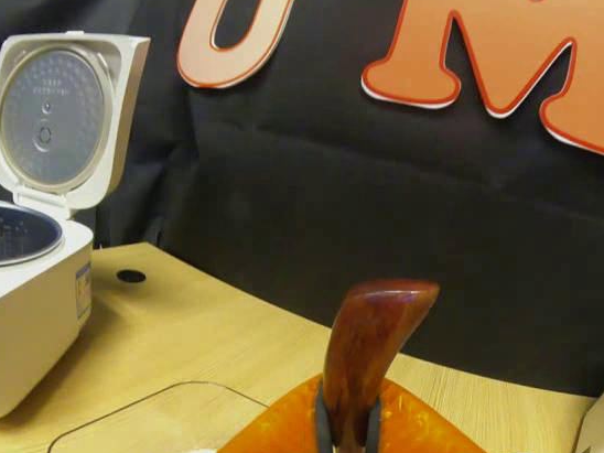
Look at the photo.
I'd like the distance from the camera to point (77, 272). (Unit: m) Looks like 0.331 metres.
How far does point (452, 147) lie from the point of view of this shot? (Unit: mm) It's about 370 millimetres away.
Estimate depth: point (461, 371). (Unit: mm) About 451 millimetres.
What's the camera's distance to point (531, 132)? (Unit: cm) Depth: 31.7 centimetres.
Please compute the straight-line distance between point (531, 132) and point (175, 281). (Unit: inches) Estimated: 25.2 inches.
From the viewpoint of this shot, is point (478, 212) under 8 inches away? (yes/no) no
